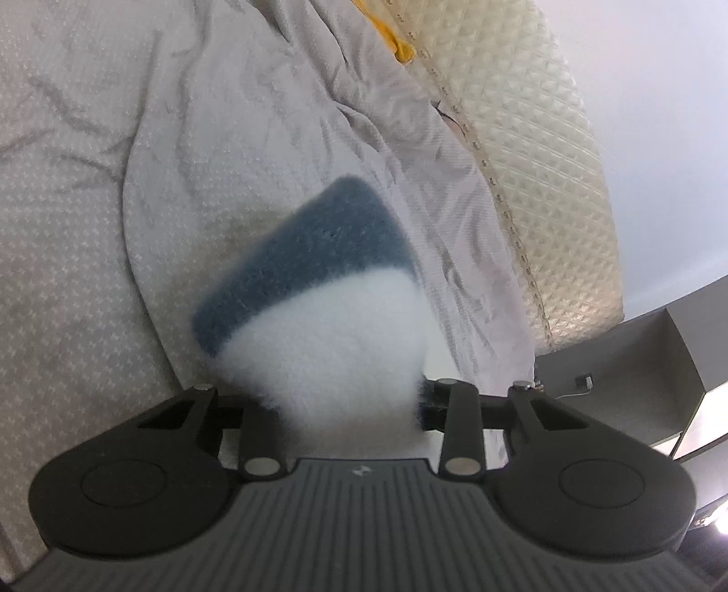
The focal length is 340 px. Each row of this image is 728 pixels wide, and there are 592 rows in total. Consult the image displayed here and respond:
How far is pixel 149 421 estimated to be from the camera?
0.237 feet

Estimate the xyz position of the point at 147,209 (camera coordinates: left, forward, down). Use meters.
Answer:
(0.113, 0.152, -0.040)

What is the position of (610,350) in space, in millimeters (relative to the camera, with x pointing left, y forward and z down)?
(-1133, 1250, 296)

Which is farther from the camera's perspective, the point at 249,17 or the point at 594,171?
the point at 594,171

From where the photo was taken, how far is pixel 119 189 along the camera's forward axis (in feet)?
0.459

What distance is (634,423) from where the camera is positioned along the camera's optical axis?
1.105 meters

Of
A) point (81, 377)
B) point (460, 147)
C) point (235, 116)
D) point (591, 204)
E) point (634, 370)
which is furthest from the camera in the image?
point (634, 370)

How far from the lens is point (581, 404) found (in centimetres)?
136.5

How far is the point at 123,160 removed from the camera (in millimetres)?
144

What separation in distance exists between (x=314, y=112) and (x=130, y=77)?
23.9 centimetres

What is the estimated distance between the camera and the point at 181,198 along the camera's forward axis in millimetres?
175

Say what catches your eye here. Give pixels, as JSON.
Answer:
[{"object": "fluffy white garment", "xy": [336, 337]}]

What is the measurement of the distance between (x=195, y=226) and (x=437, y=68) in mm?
808

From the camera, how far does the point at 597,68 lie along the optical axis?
68.8 centimetres

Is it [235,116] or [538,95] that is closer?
[235,116]

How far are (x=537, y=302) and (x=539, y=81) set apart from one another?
0.752m

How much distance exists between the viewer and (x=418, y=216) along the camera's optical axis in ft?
1.851

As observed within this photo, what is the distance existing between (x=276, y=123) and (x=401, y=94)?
31.1cm
